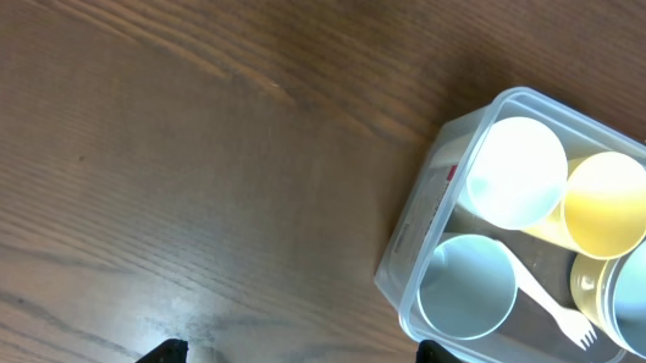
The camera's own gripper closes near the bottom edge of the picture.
[request] How far ahead of the fingertips is the fork, measured along the gripper's pointing direction?
[reply] 23 cm more.
[request] Relative to the gripper, is the fork on the left?
[reply] no
